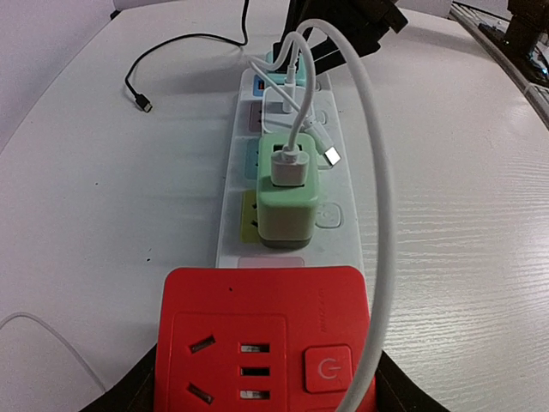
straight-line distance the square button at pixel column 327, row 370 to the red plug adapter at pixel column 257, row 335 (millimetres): 21
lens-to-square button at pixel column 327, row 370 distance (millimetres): 65
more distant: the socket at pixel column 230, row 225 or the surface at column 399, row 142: surface at column 399, row 142
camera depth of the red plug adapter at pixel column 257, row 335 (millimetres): 73
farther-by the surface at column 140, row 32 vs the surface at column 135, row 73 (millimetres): 76
